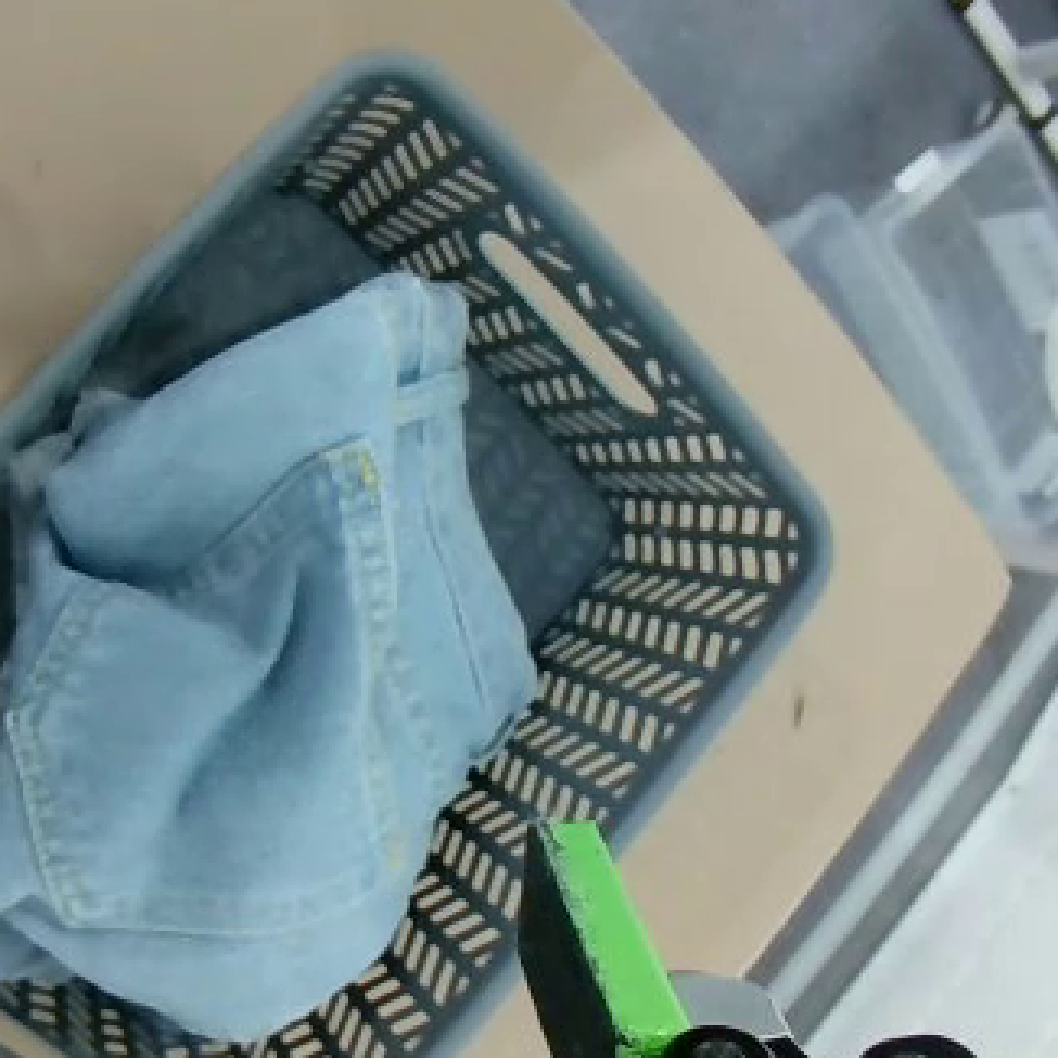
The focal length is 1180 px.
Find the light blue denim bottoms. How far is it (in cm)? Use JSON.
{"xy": [255, 691], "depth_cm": 30.9}
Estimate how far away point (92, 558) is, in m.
0.325
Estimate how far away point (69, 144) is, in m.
0.391
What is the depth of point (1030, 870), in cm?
148.6
